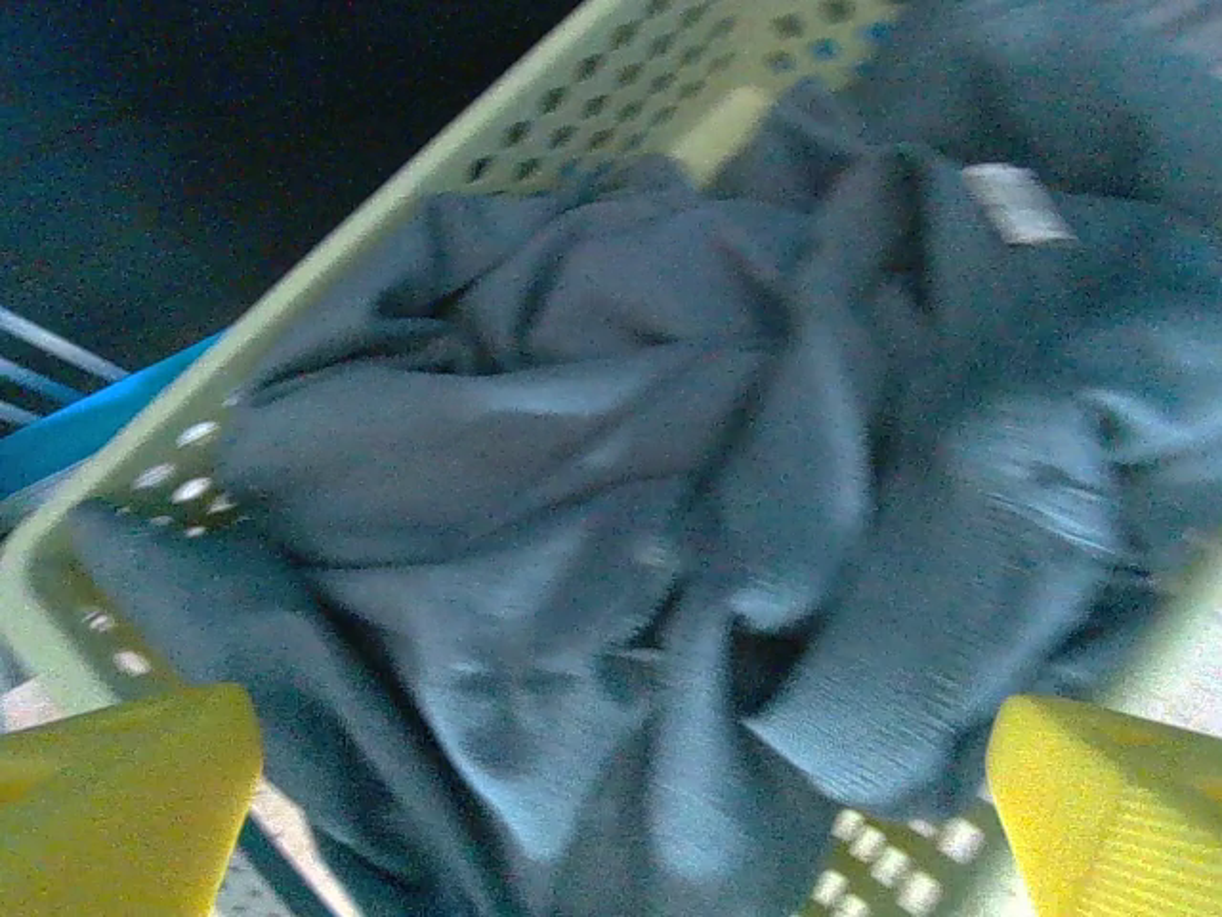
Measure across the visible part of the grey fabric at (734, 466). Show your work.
Physical span ~ 27.9 cm
Edge pixels: (325, 830), (1179, 71)
Span in pixels = sqrt((1179 - 325)**2 + (830 - 71)**2) = 1143 px
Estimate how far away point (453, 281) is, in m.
0.204
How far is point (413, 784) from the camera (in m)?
0.169
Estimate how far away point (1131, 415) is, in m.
0.158
